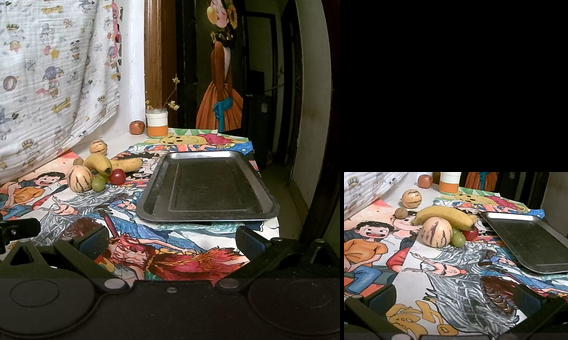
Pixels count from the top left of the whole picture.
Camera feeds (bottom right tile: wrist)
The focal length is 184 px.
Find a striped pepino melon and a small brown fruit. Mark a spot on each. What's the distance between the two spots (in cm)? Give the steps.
Striped pepino melon: pixel (436, 232), depth ≈ 29.2 cm
Small brown fruit: pixel (400, 212), depth ≈ 39.6 cm
Gap in the image plane ≈ 10.5 cm
Depth gap = 39.6 - 29.2 = 10.4 cm
Straight-line distance = √(gap in the image plane² + depth gap²) = √(10.5² + 10.4²) = 14.8 cm
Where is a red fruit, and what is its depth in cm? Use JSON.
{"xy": [425, 181], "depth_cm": 73.5}
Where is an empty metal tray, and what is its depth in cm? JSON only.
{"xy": [537, 240], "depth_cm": 42.0}
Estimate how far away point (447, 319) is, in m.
0.162
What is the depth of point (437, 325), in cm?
15.3
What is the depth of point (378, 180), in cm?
38.3
